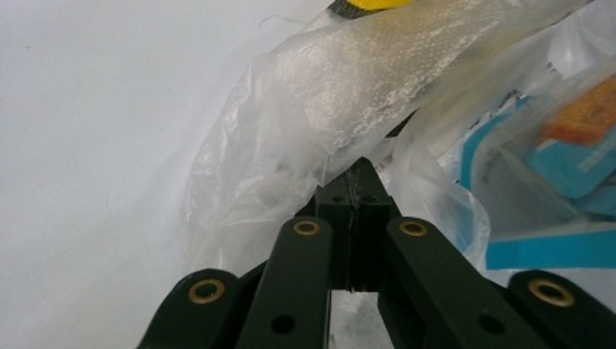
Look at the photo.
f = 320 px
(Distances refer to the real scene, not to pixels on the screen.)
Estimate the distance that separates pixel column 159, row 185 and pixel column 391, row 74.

0.084 metres.

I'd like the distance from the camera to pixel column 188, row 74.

0.115 metres.

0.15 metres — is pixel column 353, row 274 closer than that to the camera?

Yep.

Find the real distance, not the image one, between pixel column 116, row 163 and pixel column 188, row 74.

0.040 metres.

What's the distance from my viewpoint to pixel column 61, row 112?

0.097 metres.

